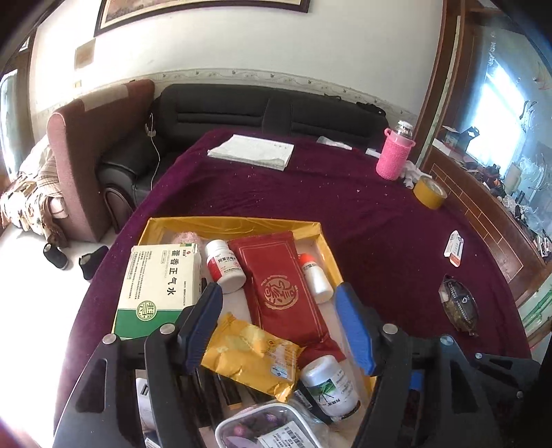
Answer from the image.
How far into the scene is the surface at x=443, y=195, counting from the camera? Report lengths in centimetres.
48
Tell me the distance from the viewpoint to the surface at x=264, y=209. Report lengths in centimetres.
35
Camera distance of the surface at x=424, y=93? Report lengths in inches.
50
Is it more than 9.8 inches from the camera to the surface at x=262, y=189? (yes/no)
yes
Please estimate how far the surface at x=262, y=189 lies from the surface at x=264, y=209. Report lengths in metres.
0.07
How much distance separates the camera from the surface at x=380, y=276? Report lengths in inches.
11
